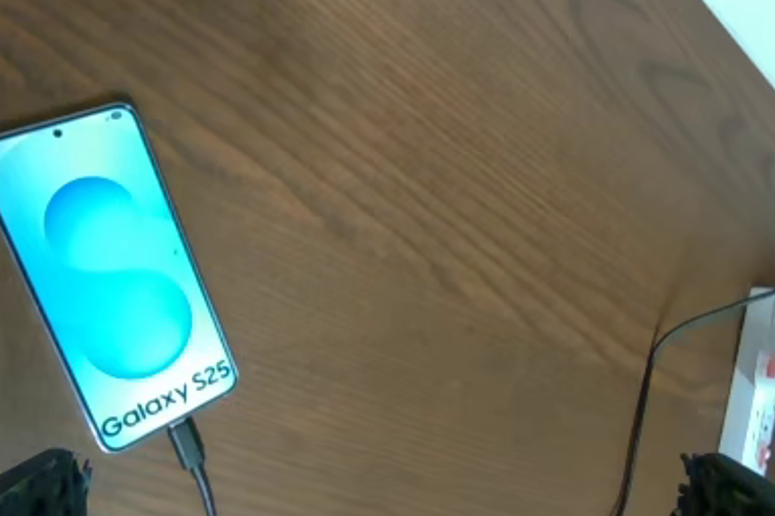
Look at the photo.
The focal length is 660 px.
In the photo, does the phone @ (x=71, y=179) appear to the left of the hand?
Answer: yep
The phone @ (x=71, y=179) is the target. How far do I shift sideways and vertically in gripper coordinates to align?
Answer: left by 0.131 meters / down by 0.021 meters
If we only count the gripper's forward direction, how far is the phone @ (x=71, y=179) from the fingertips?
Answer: about 0.195 meters
